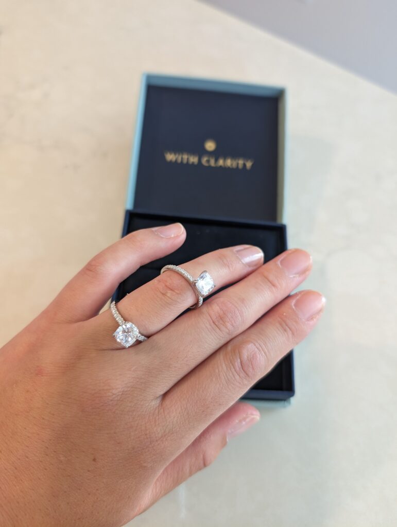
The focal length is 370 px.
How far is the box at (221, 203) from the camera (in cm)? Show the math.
Endpoints: (246, 83), (246, 401)
Actual span ≈ 18.8 cm
Span in pixels = 401 − 83 = 318 px
Distance = focal length × actual span ÷ span in pixels = 370 × 18.8 ÷ 318 = 21.9 cm
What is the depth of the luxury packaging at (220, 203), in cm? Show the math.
Endpoints: (234, 81), (245, 400)
Actual span ≈ 18.8 cm
Span in pixels = √((245 − 234)² + (400 − 81)²) = 319 px
Distance = focal length × actual span ÷ span in pixels = 370 × 18.8 ÷ 319 = 21.8 cm
